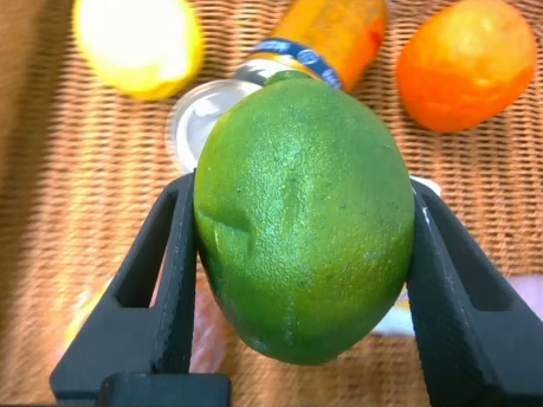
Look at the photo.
- Is the surface at (534, 176) nearer to the camera than the surface at (202, 246), or the other way round?
- The surface at (202, 246)
- Is the surface at (527, 223) nearer to the camera than the surface at (321, 340), or the other way round?
- The surface at (321, 340)
- Is the surface at (484, 275) nearer to the camera than the surface at (204, 94), or the other way round?
- The surface at (484, 275)
